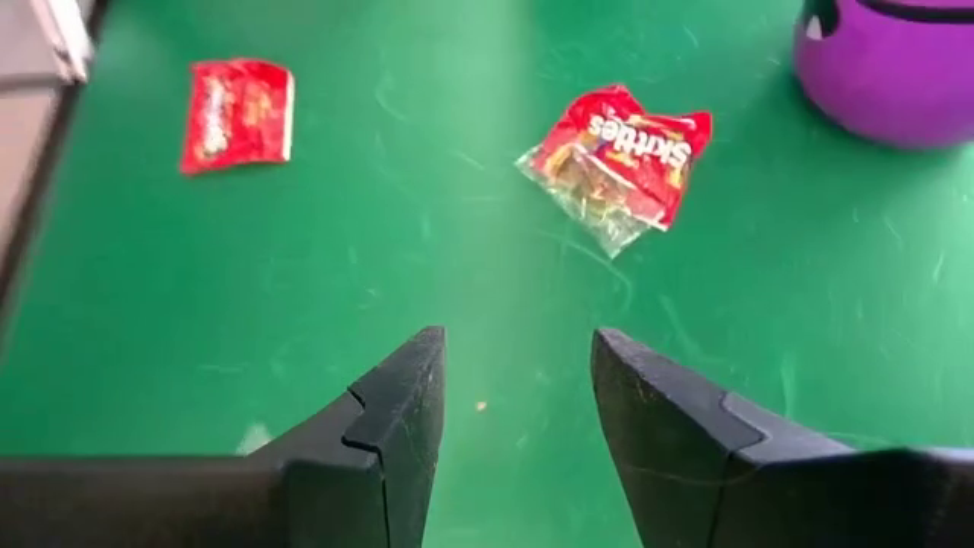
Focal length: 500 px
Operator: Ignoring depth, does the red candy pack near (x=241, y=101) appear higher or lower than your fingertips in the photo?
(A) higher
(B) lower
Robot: A
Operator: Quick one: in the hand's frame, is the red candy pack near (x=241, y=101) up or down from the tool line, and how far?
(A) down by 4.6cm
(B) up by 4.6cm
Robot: B
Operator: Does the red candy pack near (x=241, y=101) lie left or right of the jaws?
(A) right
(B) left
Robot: B
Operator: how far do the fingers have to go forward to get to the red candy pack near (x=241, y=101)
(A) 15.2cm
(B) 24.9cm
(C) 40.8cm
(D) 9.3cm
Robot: B
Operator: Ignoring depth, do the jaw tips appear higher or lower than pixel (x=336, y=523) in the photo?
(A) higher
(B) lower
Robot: A
